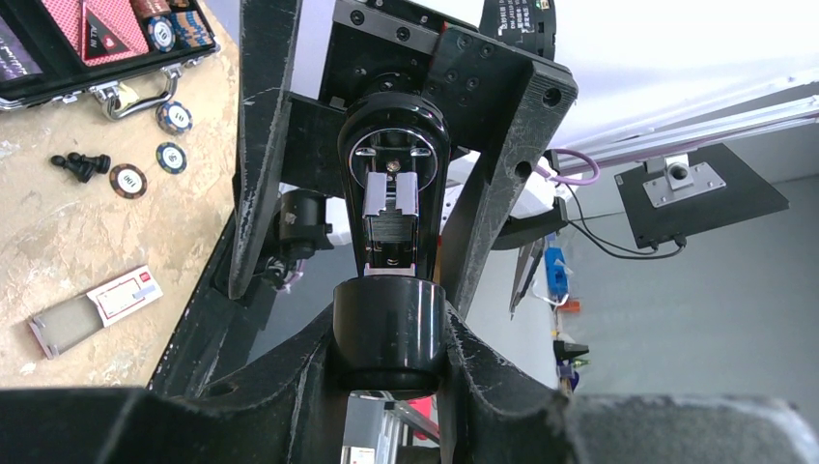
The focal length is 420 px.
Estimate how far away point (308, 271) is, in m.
0.72
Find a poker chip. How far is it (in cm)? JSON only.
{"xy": [128, 183], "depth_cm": 46.0}
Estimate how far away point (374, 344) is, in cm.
10.1
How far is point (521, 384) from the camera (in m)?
0.08
